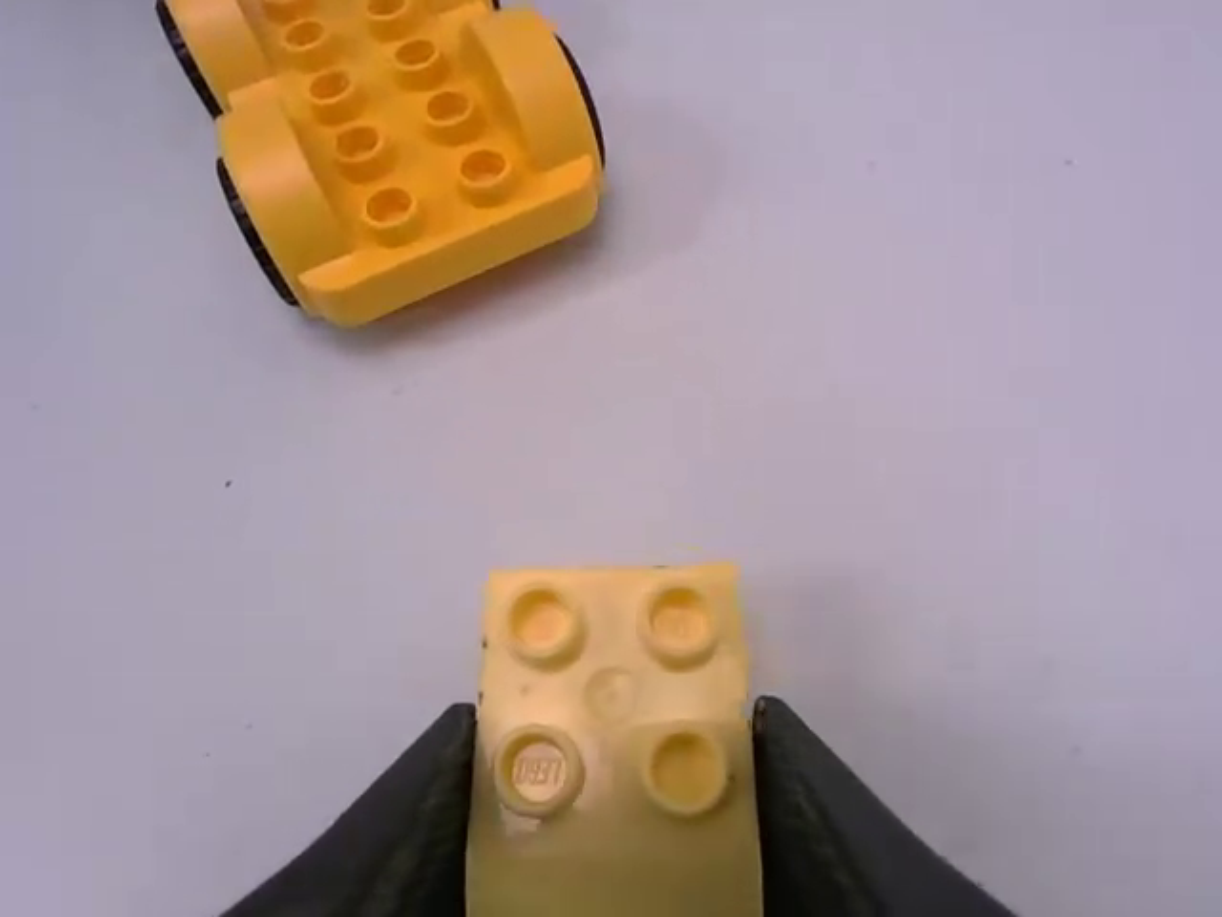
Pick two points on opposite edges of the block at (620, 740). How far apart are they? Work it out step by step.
Real span ≈ 3.1 cm
Opposite edges: (478, 740), (749, 740)
Span in the image = 749 - 478 = 271 px
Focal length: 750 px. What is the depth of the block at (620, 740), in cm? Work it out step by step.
Distance from the camera = focal length * real span / span in the image = 750 * 3.1 / 271 = 8.6 cm
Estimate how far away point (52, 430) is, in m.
0.132
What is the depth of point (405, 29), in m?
0.138
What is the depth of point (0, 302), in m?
0.146
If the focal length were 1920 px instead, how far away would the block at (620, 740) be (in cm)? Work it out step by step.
Distance from the camera = focal length * real span / span in the image = 1920 * 3.1 / 271 = 22.0 cm
